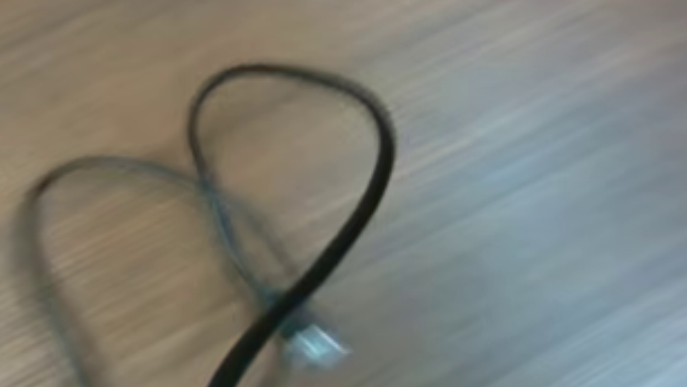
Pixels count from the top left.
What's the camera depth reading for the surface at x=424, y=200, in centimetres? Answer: Somewhere near 29.3 cm.
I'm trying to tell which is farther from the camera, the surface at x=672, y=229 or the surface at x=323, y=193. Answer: It would be the surface at x=672, y=229.
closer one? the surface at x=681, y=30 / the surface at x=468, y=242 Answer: the surface at x=468, y=242
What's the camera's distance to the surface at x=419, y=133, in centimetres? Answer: 29.6 cm.
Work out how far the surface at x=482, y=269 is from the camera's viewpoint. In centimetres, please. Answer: Its depth is about 29.7 cm.
